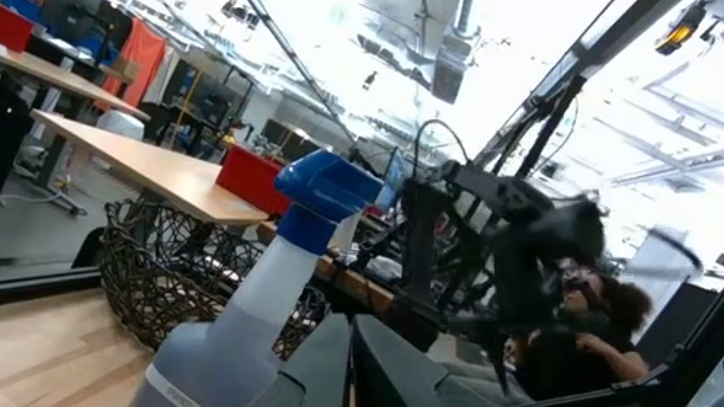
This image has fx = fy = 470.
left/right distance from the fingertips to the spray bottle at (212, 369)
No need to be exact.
left by 7 cm

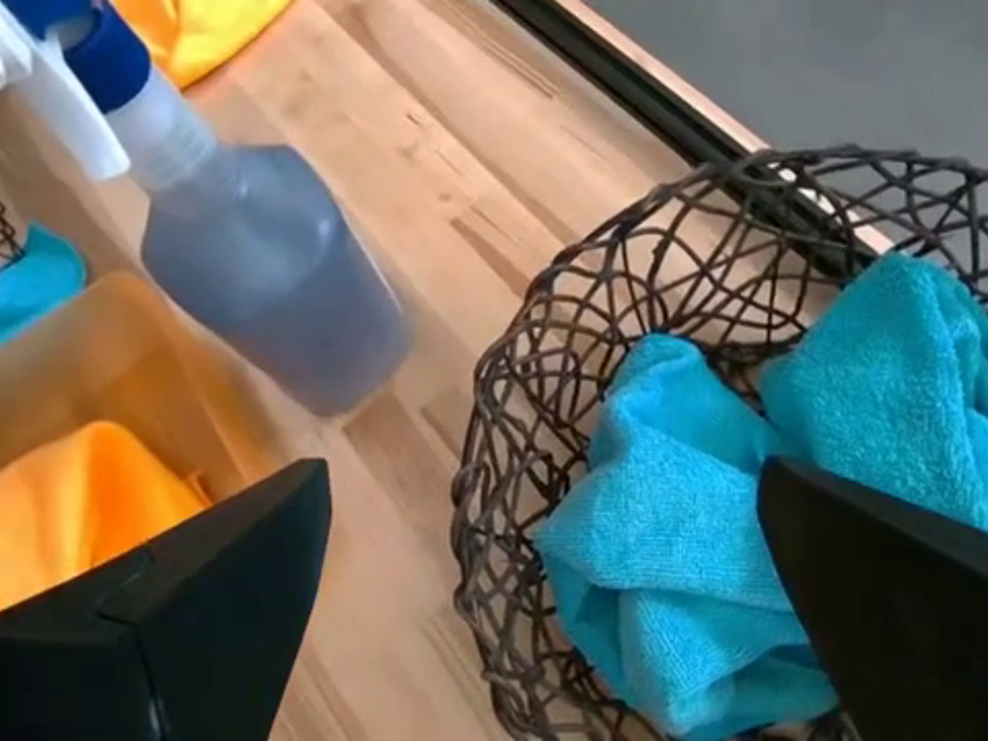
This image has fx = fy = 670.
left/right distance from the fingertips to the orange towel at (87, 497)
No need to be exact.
left by 23 cm

